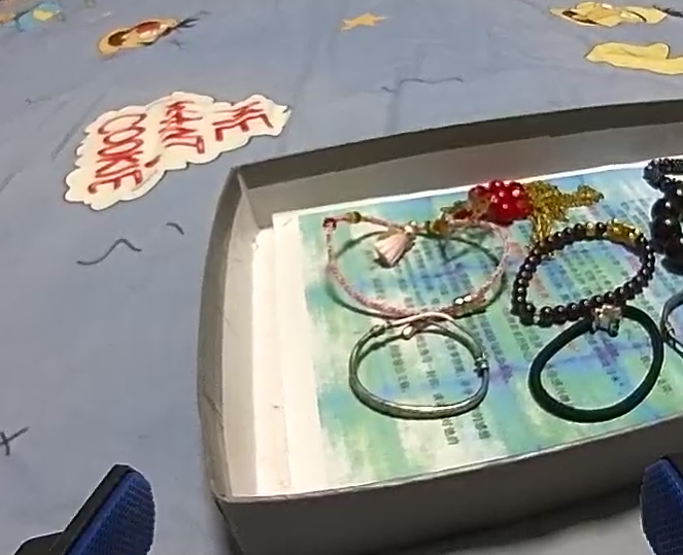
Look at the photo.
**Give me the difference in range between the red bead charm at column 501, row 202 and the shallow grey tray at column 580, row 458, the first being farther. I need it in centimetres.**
14.2 cm

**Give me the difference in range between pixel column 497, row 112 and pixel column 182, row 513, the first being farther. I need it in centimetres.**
19.6 cm

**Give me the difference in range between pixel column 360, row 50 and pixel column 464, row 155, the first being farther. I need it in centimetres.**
20.3 cm

